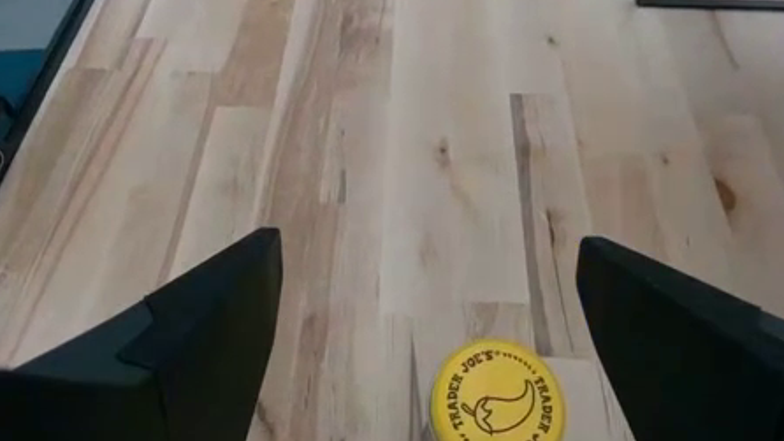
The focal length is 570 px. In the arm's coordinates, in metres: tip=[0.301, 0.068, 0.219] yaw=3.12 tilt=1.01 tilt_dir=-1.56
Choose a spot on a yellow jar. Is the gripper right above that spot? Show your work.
Yellow jar: pixel (496, 406)
Going straight down, the gripper lands at: (430, 414)
Gap right in the picture ~ 0.024 m
Gap up in the picture ~ 0.003 m
Picture right, in the arm's axes = (cos(yaw), sin(yaw)) = (cos(3.12), sin(3.12)) = (-1.000, 0.022)
Picture up, in the arm's axes = (-sin(yaw), cos(yaw)) = (-0.022, -1.000)
Move = gap right * picture right + gap up * picture up = 0.024 * (-1.000, 0.022) + 0.003 * (-0.022, -1.000) = (-0.024, -0.002) m
Goal = tip + move = (0.301, 0.068) + (-0.024, -0.002) = (0.277, 0.066) m
Distance to move = sqrt((-0.024)**2 + (-0.002)**2) = 0.024 m
Lined up (within 0.02 m)? 0.024 >= 0.02, so no
